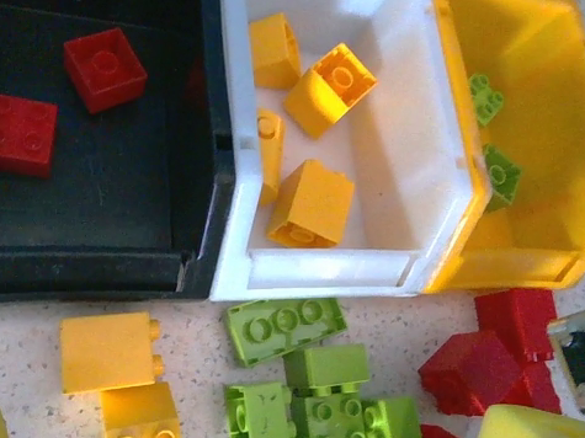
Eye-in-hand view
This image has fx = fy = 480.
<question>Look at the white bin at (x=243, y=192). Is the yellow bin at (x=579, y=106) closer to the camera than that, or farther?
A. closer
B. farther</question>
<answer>B</answer>
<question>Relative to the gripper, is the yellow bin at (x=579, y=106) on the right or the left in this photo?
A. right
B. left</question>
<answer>A</answer>
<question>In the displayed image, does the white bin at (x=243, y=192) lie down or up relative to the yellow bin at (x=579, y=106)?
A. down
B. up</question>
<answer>A</answer>
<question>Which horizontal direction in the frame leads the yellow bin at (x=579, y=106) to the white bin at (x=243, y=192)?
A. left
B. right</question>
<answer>A</answer>
